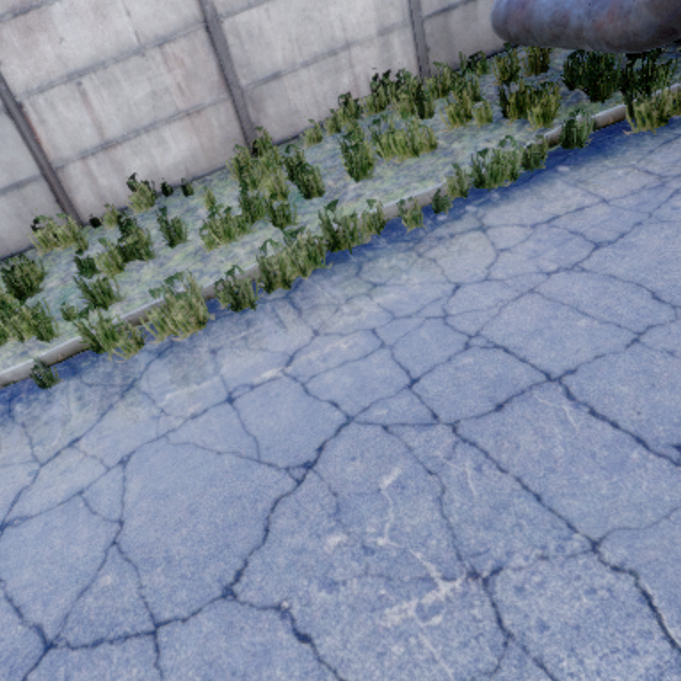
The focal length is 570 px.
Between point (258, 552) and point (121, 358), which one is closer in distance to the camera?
point (258, 552)

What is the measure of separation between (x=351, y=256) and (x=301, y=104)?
428 centimetres

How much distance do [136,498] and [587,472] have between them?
8.48 feet

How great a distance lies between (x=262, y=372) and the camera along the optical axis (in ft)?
14.0

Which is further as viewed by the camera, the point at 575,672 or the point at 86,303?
the point at 86,303

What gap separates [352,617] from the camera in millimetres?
2646

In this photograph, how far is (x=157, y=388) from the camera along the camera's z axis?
14.5 feet

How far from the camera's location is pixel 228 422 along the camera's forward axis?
12.8 feet

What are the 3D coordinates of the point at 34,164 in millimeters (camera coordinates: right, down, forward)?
(-4301, -2474, 7433)

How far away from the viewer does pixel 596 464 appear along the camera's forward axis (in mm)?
3036

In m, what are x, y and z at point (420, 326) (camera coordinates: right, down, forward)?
(0.55, -0.11, 4.26)

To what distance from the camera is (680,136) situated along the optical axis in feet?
18.4

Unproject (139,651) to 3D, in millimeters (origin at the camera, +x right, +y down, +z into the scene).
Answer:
(-997, 1530, 2703)

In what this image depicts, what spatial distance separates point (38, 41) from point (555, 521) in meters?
7.83

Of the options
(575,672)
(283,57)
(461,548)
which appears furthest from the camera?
(283,57)

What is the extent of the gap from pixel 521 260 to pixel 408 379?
151cm

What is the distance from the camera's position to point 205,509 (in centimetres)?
332

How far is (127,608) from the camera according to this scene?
2.90 meters

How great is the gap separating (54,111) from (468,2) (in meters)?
6.23

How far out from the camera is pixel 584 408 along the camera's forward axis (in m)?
3.34

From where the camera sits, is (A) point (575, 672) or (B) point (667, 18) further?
(B) point (667, 18)

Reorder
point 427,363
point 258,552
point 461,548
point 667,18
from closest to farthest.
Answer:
point 461,548 → point 258,552 → point 427,363 → point 667,18

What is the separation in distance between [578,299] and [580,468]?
1450 millimetres
